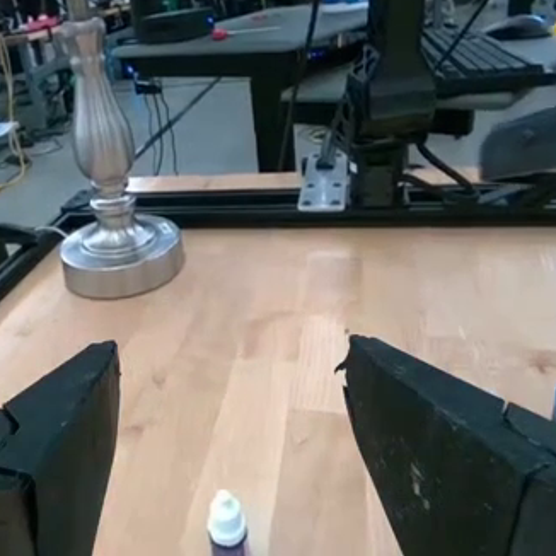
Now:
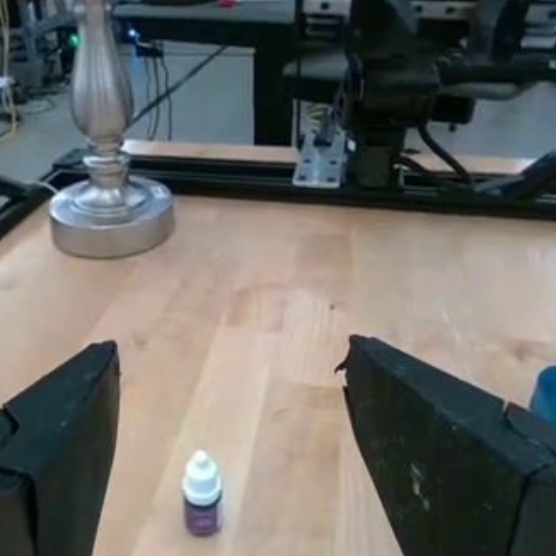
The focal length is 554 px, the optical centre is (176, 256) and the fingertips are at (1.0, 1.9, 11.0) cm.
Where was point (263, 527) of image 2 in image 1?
out of view
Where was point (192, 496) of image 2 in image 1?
[218, 537]
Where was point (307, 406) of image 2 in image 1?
[330, 435]
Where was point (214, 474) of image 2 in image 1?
[238, 513]
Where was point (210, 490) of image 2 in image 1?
[235, 529]
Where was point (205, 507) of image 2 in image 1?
[231, 547]
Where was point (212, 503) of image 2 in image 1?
[238, 543]
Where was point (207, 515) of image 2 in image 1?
[234, 555]
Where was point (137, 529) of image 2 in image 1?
out of view
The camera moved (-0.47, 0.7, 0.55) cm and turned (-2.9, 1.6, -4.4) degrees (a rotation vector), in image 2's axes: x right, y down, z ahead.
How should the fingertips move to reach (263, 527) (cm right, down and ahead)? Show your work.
Match in image 1: out of view, so can't triangulate
Depth by eye ~ 28.2 cm
Right of the camera = (x - centre x) * depth / focal length = (263 - 176) * 28.2 / 554 = 4.4 cm
Down from the camera = (y - centre y) * depth / focal length = (527 - 256) * 28.2 / 554 = 13.8 cm
From the fingertips = (right, down, depth) - fingertips = (4.4, 13.8, 28.2) - (1.0, 1.9, 11.0) = (3.4, 11.9, 17.2) cm
Would the fingertips close on that exact spot? no
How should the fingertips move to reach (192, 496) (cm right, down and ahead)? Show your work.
Match in image 1: (218, 537)
Lens distortion: small
With the camera's turn undone = (218, 537) rotated by (2.9, -1.6, 4.4) degrees = (182, 504)
Shift in x = 182 - 192 = -10 px
Pixels from centre = 182 - 176 = 6 px
Depth = (focal length * move right - pixels from centre * move ahead) / shift = (554 * (-0.47) - 6 * 0.55) / (-10) = (-260.38 - 3.3) / (-10) = -263.68 / (-10) = 26.4 cm
Right of the camera = (x - centre x) * depth / focal length = (192 - 176) * 26.4 / 554 = 0.8 cm
Down from the camera = (y - centre y) * depth / focal length = (496 - 256) * 26.4 / 554 = 11.4 cm
From the fingertips = (right, down, depth) - fingertips = (0.8, 11.4, 26.4) - (1.0, 1.9, 11.0) = (-0.2, 9.5, 15.4) cm
Would the fingertips close on that exact spot? no
